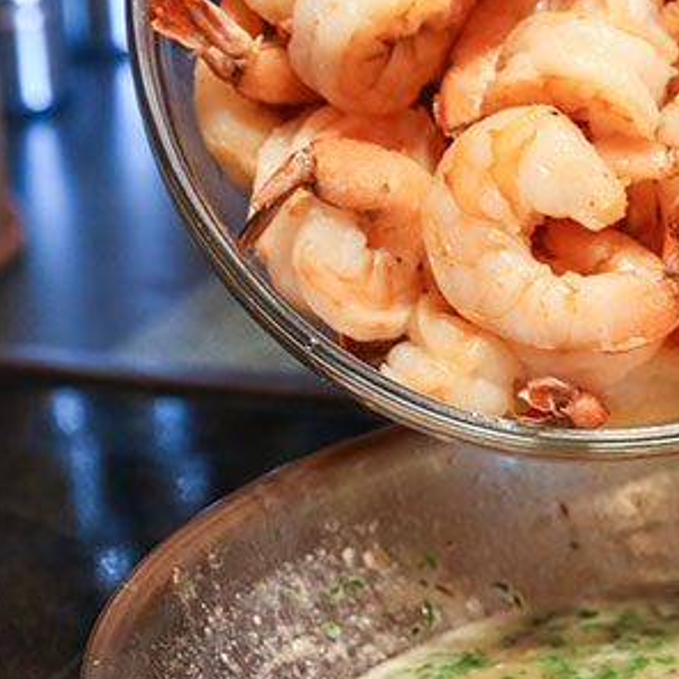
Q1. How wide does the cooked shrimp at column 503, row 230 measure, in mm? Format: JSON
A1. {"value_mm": 55}

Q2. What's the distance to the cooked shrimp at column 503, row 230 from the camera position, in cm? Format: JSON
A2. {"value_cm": 70.6}

